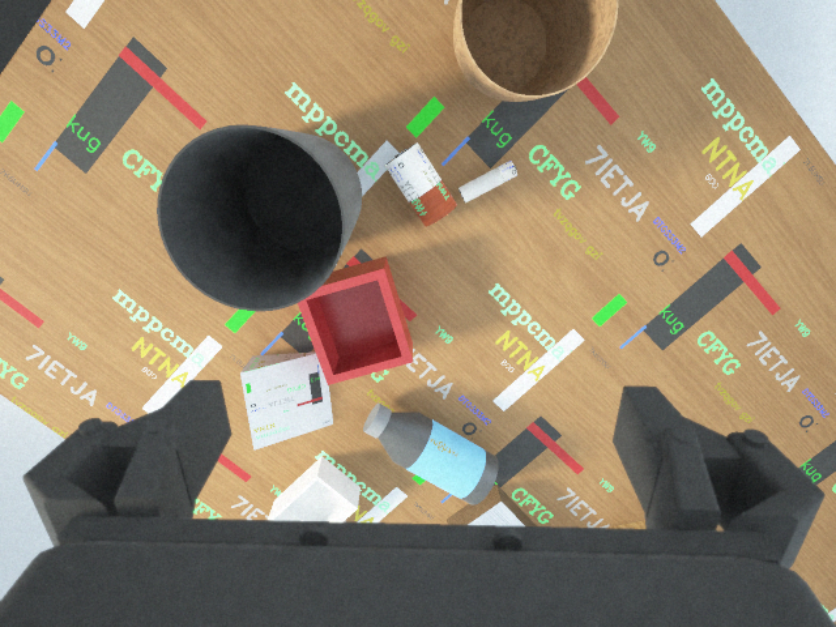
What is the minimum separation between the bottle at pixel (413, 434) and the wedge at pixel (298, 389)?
Approximately 1.5 inches
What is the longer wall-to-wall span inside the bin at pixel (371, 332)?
Approximately 2.8 inches
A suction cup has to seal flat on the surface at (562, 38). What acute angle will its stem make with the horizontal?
Approximately 9 degrees
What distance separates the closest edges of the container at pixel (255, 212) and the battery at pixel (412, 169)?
Approximately 1.0 inches
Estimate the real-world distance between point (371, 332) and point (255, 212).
Approximately 5.8 inches
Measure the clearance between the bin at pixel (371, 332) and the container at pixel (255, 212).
Approximately 0.8 inches
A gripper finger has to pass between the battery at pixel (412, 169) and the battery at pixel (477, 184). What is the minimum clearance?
Approximately 0.3 inches
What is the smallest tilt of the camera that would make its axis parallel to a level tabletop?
Approximately 72 degrees
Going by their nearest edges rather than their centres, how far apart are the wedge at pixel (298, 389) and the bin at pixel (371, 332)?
Approximately 0.2 inches
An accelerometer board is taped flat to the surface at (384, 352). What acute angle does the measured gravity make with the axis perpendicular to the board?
Approximately 89 degrees
